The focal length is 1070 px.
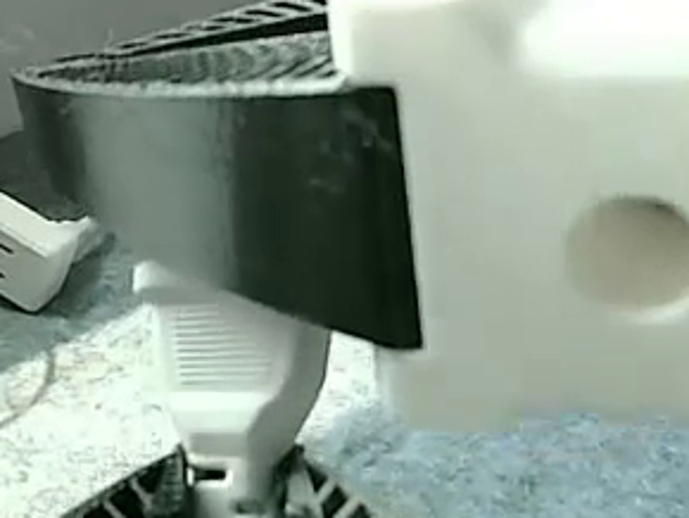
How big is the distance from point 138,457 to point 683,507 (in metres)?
0.16

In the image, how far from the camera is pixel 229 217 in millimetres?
101

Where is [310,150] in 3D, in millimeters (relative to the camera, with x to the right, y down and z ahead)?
(-3, -9, 92)

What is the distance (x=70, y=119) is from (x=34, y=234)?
279 millimetres

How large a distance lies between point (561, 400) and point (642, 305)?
0.035 feet

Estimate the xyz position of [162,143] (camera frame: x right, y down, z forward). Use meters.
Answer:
(-0.018, -0.011, 0.105)

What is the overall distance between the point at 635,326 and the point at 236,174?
0.122 ft

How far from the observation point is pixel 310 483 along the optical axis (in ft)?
0.41

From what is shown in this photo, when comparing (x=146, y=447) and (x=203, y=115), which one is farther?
(x=146, y=447)

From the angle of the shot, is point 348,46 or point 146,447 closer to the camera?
point 348,46

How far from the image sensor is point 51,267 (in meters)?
0.38

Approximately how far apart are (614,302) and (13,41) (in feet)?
1.62

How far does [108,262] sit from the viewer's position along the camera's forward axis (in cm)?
43.2

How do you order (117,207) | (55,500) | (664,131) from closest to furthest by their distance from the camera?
(664,131) → (117,207) → (55,500)

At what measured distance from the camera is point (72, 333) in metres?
0.38

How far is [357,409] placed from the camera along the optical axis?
1.147 ft

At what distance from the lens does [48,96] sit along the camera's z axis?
0.12 metres

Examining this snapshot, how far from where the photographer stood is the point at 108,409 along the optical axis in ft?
1.12

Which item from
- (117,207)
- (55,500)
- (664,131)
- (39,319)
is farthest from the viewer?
(39,319)

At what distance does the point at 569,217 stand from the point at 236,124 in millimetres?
30

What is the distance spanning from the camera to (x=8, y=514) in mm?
298

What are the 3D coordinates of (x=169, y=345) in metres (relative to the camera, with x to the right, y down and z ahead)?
(-0.020, 0.010, 0.124)
